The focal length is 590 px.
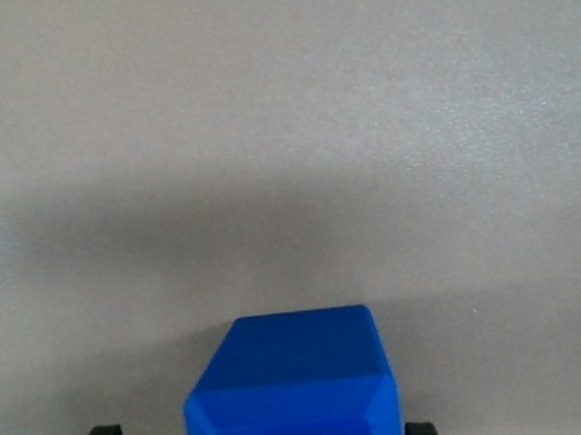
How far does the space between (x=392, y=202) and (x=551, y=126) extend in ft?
0.18

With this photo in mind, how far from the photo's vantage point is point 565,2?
0.18 m

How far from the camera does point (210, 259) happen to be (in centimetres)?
19.2

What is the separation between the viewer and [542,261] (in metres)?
0.19

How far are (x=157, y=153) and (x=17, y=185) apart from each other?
1.88 inches

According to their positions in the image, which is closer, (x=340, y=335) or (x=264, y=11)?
(x=340, y=335)

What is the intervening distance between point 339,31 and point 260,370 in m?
0.11

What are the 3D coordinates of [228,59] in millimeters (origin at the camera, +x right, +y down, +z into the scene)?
(-20, -50, 187)

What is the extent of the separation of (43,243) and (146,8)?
8.4cm

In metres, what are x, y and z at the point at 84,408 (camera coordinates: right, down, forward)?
(-0.070, 0.065, 0.198)

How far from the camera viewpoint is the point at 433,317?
18.9cm

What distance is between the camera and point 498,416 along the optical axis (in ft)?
0.62

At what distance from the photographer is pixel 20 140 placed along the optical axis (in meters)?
0.19

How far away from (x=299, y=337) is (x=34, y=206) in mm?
99

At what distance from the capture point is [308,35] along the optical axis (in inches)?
7.30

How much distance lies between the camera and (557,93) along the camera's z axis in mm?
182

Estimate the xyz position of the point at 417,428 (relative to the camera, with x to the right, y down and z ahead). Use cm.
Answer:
(3.0, 5.0, 13.6)

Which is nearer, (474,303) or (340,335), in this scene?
(340,335)

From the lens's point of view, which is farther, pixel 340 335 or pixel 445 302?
pixel 445 302

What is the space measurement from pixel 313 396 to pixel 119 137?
0.360 feet

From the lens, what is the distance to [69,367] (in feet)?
0.65
